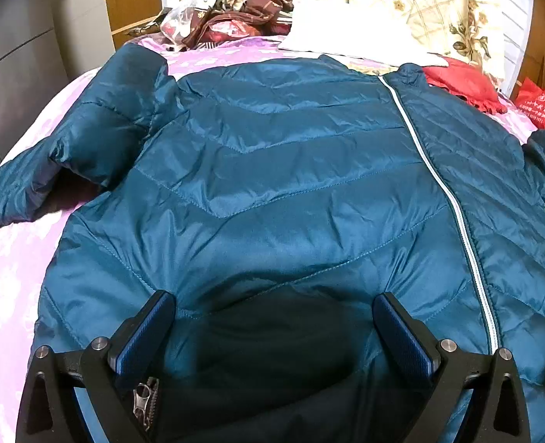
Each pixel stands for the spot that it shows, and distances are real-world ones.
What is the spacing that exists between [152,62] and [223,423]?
0.988 ft

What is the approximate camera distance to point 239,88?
22.5cm

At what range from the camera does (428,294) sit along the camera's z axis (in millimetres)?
93

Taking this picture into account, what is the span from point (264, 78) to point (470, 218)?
0.809ft

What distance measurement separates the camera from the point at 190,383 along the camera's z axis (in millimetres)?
78

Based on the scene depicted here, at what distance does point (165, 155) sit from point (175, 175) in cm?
2.5

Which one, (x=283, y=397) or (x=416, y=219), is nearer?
(x=283, y=397)

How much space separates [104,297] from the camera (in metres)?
0.094

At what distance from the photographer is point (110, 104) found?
0.132 metres

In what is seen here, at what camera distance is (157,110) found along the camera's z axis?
6.59 inches

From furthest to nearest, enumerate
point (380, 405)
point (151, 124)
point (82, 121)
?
point (151, 124) > point (82, 121) > point (380, 405)

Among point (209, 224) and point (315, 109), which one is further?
point (315, 109)

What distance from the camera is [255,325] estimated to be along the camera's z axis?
9.3cm

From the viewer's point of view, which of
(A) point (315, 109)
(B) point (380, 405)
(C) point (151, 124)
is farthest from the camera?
(A) point (315, 109)

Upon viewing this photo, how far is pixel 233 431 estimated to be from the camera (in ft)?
0.207

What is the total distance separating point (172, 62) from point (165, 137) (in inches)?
17.06

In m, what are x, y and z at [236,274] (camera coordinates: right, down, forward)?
(-0.016, 0.024, 0.105)

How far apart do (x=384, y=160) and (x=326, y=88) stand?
0.415 feet

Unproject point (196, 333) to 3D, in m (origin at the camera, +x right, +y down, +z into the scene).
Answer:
(-0.033, 0.047, 0.091)

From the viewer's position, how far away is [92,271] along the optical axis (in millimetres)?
101

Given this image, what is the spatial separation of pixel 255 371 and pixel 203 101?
0.223 metres

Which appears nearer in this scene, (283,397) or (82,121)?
(283,397)

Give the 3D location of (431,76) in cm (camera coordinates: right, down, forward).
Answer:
(38.3, -35.6, 40.2)
